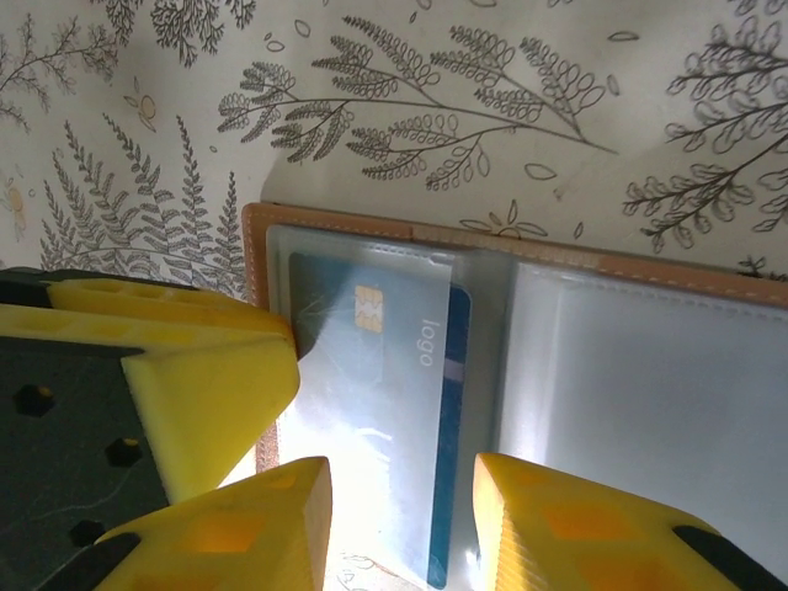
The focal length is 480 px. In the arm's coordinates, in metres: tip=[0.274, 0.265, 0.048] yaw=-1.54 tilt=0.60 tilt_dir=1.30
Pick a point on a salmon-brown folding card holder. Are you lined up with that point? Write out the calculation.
Salmon-brown folding card holder: pixel (631, 374)
Going straight down, the gripper lands at: (460, 420)
Offset right in the picture ≈ 0.035 m
Offset up in the picture ≈ 0.018 m
Picture right, in the arm's axes = (cos(yaw), sin(yaw)) = (cos(-1.54), sin(-1.54)) = (0.031, -1.000)
Picture up, in the arm's axes = (-sin(yaw), cos(yaw)) = (1.000, 0.031)
Move = offset right × picture right + offset up × picture up = 0.035 × (0.031, -1.000) + 0.018 × (1.000, 0.031) = (0.019, -0.034) m
New position = tip + move = (0.274, 0.265) + (0.019, -0.034) = (0.293, 0.231) m
Distance to move = √(0.019² + (-0.034)²) = 0.039 m
Lined up (within 0.02 m)? 0.039 ≥ 0.02, so no
